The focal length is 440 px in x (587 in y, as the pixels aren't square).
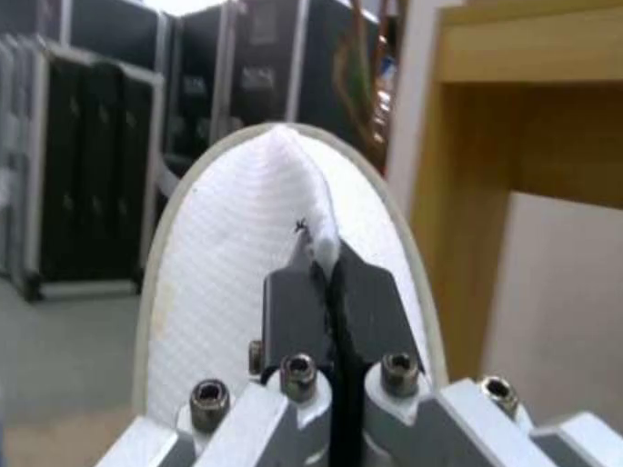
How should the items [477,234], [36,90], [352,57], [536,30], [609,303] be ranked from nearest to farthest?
[536,30] → [477,234] → [609,303] → [36,90] → [352,57]

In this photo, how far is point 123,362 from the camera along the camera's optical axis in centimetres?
130.7

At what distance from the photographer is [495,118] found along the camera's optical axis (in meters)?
0.916

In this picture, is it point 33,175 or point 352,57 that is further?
point 352,57

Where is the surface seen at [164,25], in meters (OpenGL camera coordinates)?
(-1.187, 1.244, -3.478)

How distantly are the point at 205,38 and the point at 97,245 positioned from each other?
6.196 ft

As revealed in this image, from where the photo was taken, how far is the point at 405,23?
1.503 m

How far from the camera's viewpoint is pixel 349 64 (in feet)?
6.726

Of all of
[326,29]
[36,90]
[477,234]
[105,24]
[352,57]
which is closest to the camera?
[477,234]

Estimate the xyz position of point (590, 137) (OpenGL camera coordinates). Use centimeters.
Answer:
(52.8, 13.6, -87.7)

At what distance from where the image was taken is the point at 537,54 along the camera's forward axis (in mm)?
665

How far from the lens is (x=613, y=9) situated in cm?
60.5

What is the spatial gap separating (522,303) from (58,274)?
1620mm

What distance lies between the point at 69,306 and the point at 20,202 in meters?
0.349

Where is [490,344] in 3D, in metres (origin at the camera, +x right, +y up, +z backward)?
(0.522, -0.248, -1.320)

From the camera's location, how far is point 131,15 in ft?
10.755

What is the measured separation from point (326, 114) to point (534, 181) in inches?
73.05

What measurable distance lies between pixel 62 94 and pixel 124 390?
0.906m

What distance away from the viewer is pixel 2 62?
166.6cm

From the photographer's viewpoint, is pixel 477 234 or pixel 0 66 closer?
pixel 477 234

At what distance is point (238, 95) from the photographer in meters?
2.930

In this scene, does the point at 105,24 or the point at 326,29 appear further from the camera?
the point at 105,24

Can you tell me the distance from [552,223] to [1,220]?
6.456 ft
